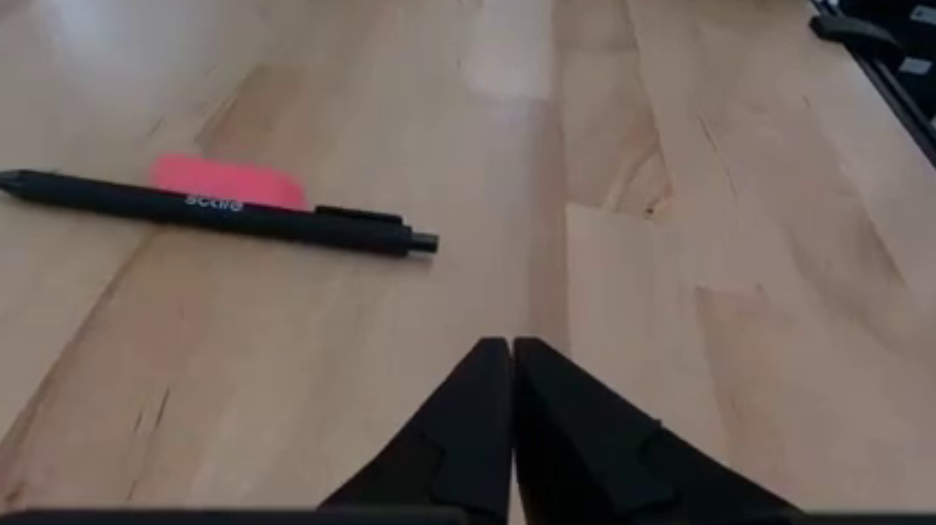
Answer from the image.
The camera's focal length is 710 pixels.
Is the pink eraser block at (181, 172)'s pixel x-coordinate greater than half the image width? no
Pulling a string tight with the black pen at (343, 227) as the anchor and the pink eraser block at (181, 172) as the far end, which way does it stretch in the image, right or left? left
